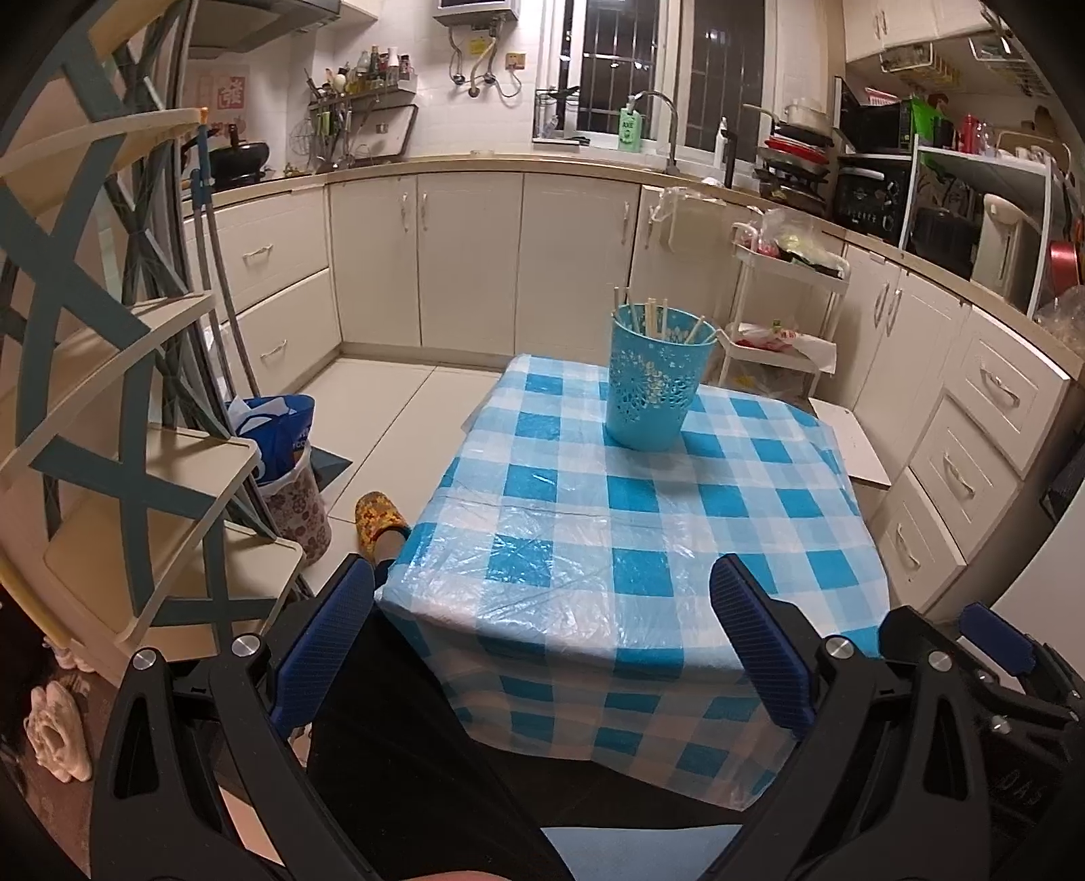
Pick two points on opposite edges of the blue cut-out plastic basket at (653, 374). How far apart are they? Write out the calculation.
Real size: about 10.8 cm
Edges: (610, 374), (698, 385)
Apparent size = sqrt((698 - 610)^2 + (385 - 374)^2) = 89 px
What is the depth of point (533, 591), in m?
0.35
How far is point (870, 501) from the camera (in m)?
0.82
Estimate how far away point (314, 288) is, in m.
1.31
